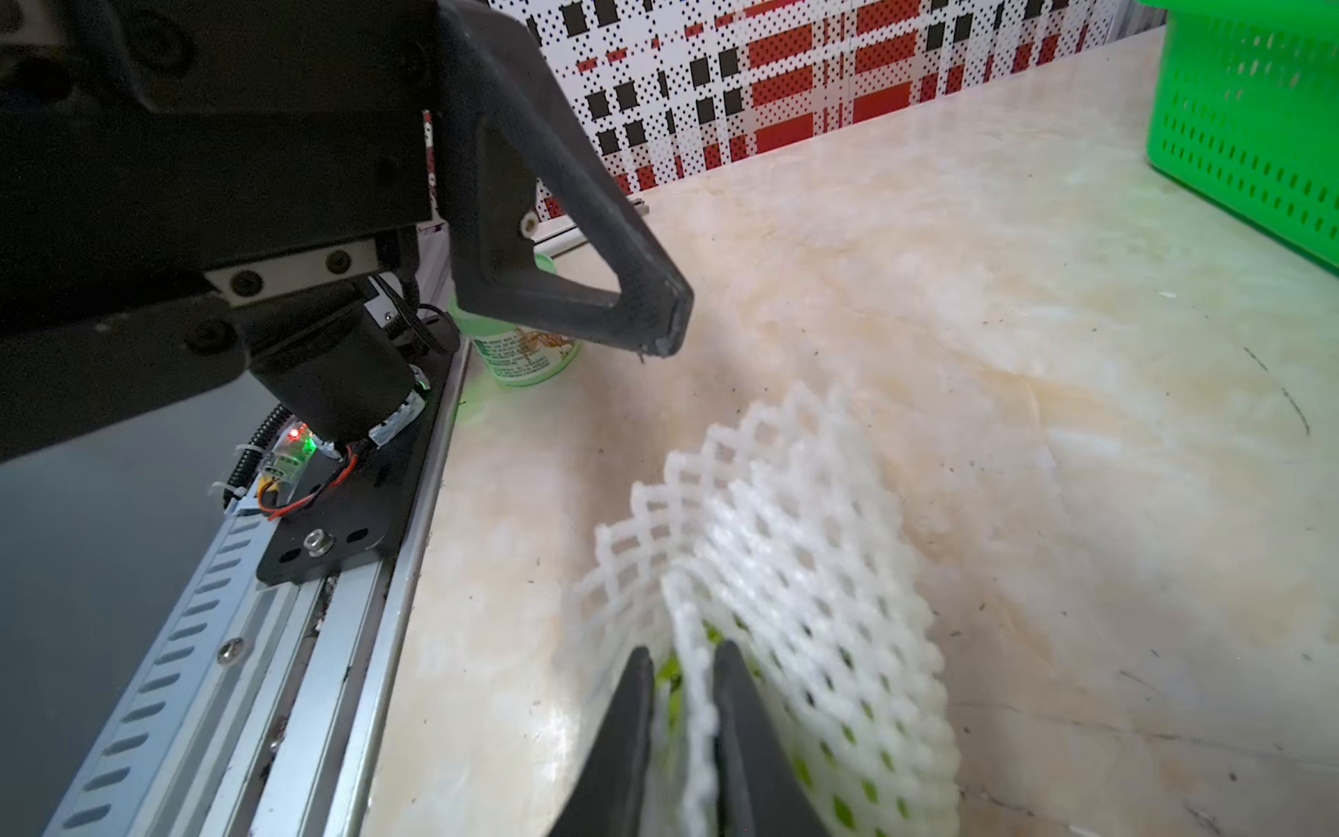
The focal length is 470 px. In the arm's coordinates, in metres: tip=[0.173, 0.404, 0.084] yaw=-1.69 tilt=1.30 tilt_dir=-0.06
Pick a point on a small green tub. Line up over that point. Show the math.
Small green tub: pixel (520, 355)
Spot straight below the gripper: (677, 679)
Offset right in the picture: about -0.105 m
Offset up in the picture: about 0.192 m
Picture right, in the arm's axes = (cos(yaw), sin(yaw)) = (cos(-1.69), sin(-1.69)) = (-0.119, -0.993)
Picture up, in the arm's axes = (-sin(yaw), cos(yaw)) = (0.993, -0.119)
Move = offset right * picture right + offset up * picture up = -0.105 * (-0.119, -0.993) + 0.192 * (0.993, -0.119) = (0.203, 0.081) m
Goal = tip + move = (0.173, 0.404) + (0.203, 0.081) = (0.376, 0.485) m
Length of the move = sqrt(0.203^2 + 0.081^2) = 0.219 m
Lined up already (within 0.02 m)? 0.219 >= 0.02, so no
